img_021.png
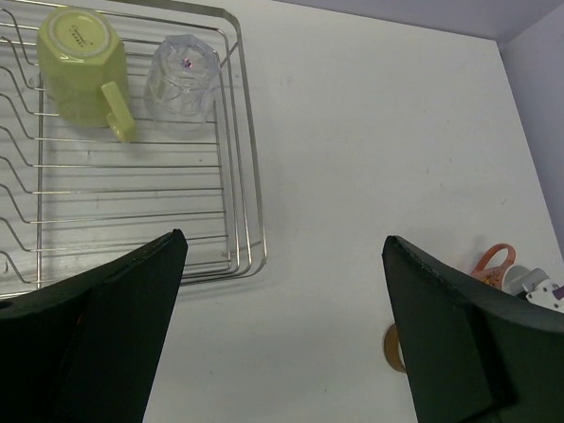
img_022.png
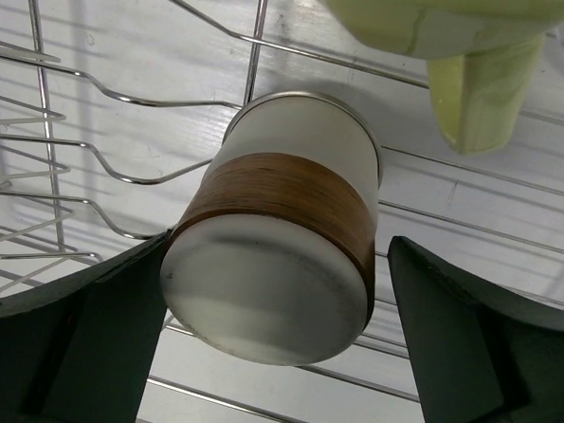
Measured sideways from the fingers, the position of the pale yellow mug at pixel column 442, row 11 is three centimetres right.
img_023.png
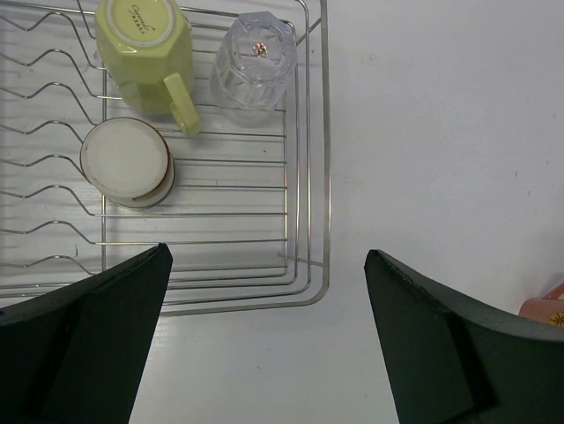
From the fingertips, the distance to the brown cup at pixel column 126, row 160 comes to eighteen centimetres.
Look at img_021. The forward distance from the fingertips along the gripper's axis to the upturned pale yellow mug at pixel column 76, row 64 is twenty-one centimetres.
